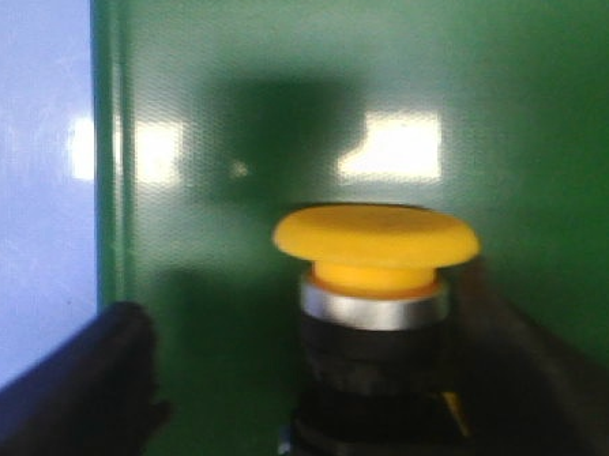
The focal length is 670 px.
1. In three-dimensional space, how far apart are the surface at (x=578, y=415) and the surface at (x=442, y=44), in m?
0.087
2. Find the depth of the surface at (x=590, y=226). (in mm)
152
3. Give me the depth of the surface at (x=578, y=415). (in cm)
8.8
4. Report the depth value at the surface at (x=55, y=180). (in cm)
21.3
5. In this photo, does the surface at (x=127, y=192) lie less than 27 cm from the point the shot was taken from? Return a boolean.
True
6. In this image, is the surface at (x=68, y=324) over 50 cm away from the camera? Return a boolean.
False
